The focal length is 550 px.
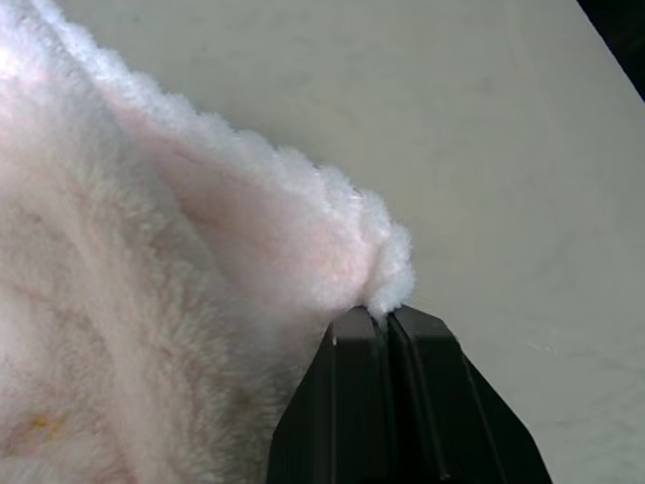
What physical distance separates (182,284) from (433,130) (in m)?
0.07

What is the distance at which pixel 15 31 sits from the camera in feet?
0.37

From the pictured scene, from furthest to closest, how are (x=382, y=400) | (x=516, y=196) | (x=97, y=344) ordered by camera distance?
(x=516, y=196), (x=97, y=344), (x=382, y=400)

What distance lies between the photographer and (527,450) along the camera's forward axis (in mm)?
63

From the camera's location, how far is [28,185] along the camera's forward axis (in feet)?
0.35

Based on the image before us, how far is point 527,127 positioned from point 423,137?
0.03 m

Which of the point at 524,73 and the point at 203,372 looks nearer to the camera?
the point at 203,372

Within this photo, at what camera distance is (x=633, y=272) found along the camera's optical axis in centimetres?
12.9

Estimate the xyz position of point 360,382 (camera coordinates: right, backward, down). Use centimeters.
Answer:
(0.5, -6.9, 1.8)

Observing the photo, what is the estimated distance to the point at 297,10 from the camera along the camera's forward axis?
144 millimetres

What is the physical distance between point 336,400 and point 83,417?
52 millimetres

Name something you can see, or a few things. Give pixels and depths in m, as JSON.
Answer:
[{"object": "towel", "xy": [46, 360], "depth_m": 0.098}]

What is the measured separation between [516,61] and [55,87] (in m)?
0.11

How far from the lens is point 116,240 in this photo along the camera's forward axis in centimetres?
9.7

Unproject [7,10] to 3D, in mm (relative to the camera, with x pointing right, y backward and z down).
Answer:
(-65, -113, -48)

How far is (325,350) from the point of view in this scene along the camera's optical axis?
0.08m

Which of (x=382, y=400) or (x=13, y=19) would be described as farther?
(x=13, y=19)

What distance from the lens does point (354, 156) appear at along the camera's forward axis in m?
0.13
